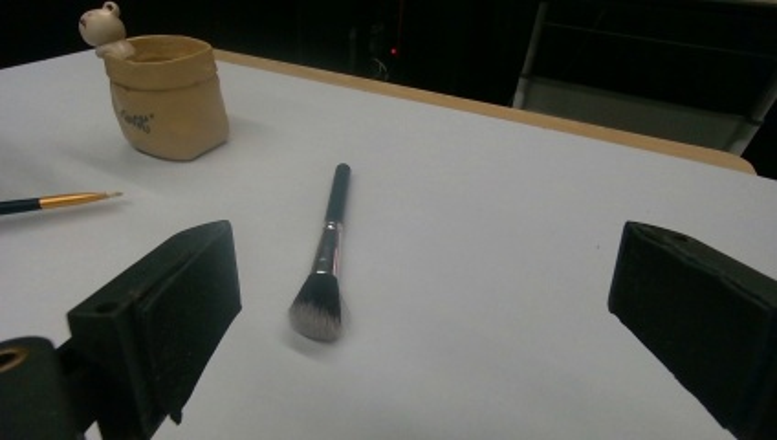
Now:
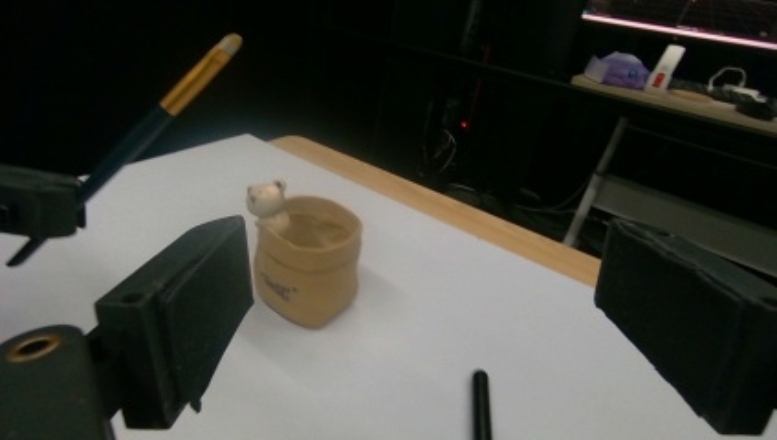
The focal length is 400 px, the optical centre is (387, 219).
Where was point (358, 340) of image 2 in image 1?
[230, 164]
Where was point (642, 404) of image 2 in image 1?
[495, 176]
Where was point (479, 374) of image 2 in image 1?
[341, 167]
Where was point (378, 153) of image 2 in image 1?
hidden
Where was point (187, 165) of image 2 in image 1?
[60, 67]
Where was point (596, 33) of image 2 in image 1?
out of view
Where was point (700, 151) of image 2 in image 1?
[614, 37]
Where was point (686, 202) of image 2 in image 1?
[606, 91]
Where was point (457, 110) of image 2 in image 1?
[384, 36]
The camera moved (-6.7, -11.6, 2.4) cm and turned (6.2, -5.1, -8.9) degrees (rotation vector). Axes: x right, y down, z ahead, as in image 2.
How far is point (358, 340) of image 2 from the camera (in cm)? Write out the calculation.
Same point in image 1: (230, 164)
Lens distortion: small
Corrected for the turn = (230, 164) rotated by (-6.2, 5.1, 8.9) degrees = (278, 189)
Shift in y = 189 − 340 = -151 px
Pixels from centre = 189 − 219 = -30 px
Depth = (focal length × move down − pixels from centre × move ahead) ÷ shift = (400 × (-11.6) − (-30) × 2.4) ÷ (-151) = (-4640 − (-72)) ÷ (-151) = -4568 ÷ (-151) = 30.3 cm
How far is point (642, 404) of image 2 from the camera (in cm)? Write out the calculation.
Same point in image 1: (495, 176)
Lens distortion: small
Corrected for the turn = (495, 176) rotated by (-6.2, 5.1, 8.9) degrees = (536, 239)
Shift in y = 239 − 404 = -165 px
Pixels from centre = 239 − 219 = 20 px
Depth = (focal length × move down − pixels from centre × move ahead) ÷ shift = (400 × (-11.6) − 20 × 2.4) ÷ (-165) = (-4640 − 48) ÷ (-165) = -4688 ÷ (-165) = 28.4 cm
